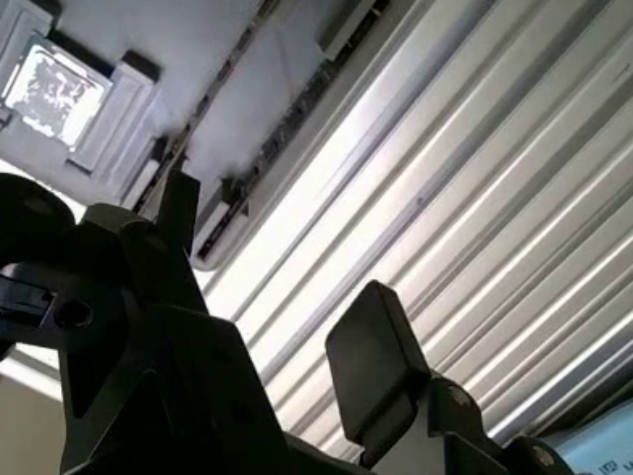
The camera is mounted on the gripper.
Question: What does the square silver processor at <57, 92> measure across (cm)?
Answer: 3.7 centimeters

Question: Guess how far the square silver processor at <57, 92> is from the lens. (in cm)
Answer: 26.8 centimeters

